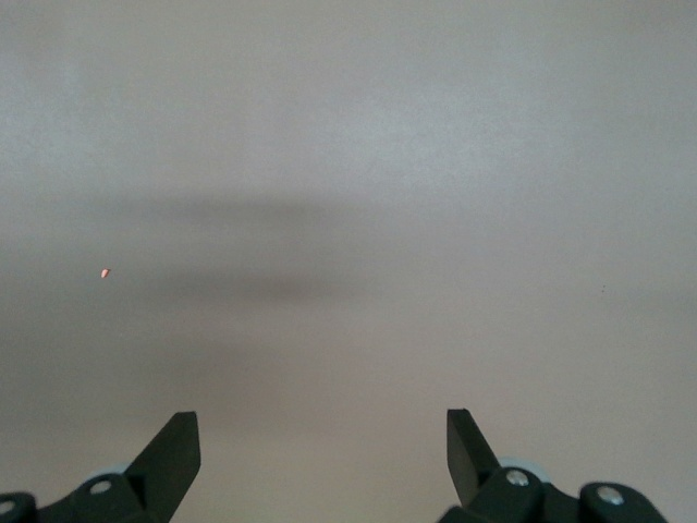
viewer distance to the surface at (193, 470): 14 centimeters
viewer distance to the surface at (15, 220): 53 centimeters
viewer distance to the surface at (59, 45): 49 centimeters
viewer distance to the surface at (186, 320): 56 centimeters
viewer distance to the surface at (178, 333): 57 centimeters
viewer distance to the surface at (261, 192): 53 centimeters
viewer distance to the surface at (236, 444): 60 centimeters
